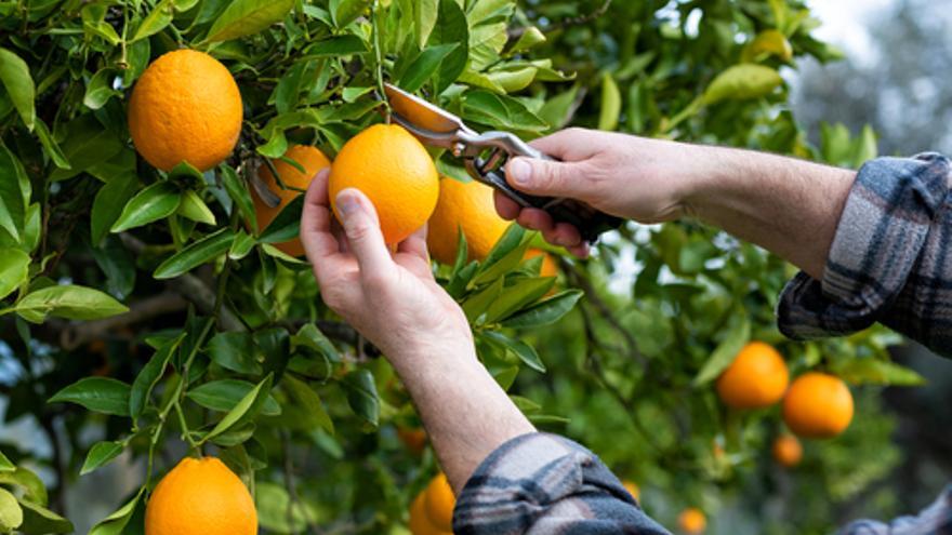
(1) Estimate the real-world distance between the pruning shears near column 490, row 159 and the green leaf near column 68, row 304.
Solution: 318 millimetres.
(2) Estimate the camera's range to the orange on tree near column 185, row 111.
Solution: 1053 millimetres.
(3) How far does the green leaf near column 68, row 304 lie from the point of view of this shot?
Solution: 1132 millimetres.
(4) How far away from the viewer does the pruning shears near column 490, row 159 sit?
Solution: 1137 millimetres.
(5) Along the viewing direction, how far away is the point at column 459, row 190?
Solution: 1202 millimetres.
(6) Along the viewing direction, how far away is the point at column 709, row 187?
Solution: 1188 millimetres.
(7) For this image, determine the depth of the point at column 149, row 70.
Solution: 1071 millimetres.
